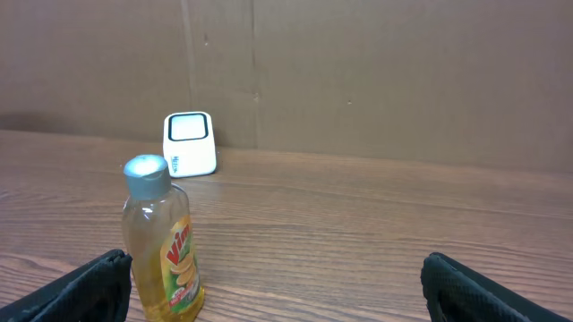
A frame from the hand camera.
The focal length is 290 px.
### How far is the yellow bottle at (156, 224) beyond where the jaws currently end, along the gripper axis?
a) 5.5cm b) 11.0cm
b

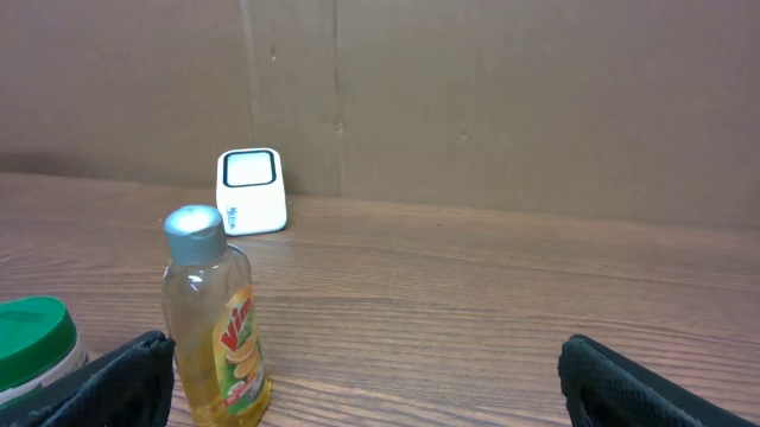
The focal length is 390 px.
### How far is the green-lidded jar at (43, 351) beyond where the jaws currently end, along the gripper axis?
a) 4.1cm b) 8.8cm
b

